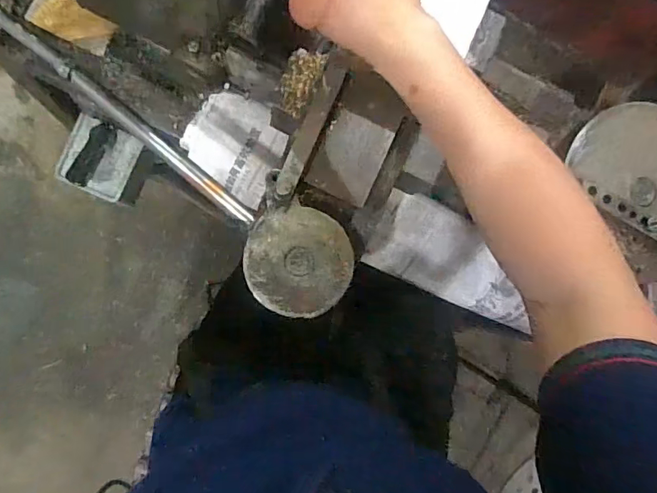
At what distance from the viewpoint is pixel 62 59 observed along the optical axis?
0.44 m

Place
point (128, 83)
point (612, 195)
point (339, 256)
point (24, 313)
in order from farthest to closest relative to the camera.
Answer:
point (24, 313)
point (128, 83)
point (612, 195)
point (339, 256)

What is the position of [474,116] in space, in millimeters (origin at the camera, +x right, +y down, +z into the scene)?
(94, -85, 334)

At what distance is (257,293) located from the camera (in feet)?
1.47

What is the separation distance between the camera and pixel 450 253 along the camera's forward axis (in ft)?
2.10

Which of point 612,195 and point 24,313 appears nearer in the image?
point 612,195

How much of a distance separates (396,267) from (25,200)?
106.1 centimetres

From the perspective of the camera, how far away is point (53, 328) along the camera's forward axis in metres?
1.25

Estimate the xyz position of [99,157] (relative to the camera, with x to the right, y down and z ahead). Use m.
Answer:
(-0.299, -0.116, 0.633)

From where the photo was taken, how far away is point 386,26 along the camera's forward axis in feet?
1.12

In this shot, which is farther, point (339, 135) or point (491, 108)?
point (339, 135)

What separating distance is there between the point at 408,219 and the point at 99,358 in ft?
3.29

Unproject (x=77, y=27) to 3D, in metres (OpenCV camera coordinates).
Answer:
(-0.661, -0.575, 1.282)

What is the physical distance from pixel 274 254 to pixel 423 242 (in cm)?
25.3

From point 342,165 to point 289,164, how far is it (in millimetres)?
56

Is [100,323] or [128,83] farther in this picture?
[100,323]

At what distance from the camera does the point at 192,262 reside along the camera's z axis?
1.26m

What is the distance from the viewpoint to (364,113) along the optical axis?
0.49 metres

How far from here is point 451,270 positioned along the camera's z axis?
0.65 meters

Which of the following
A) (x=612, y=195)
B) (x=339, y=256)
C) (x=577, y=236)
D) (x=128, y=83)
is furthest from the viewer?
(x=128, y=83)

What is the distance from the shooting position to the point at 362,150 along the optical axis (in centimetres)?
48.6

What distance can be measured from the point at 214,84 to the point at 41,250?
0.98 m

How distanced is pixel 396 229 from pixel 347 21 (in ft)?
1.08
